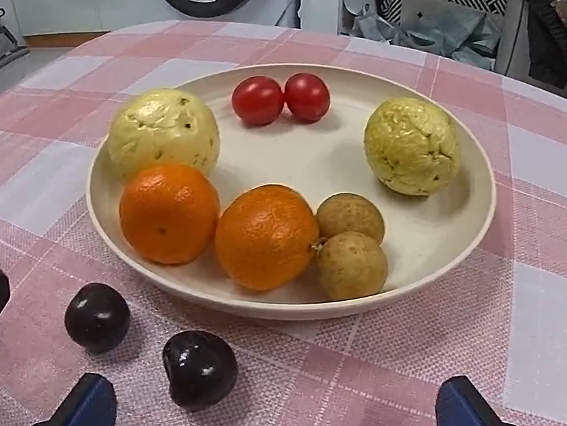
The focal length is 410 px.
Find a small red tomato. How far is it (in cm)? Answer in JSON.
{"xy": [257, 99], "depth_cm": 23.5}
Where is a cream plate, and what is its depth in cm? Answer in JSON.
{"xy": [433, 233], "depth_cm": 18.3}
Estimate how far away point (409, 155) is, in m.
0.17
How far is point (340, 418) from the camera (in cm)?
13.2
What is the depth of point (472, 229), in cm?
16.2
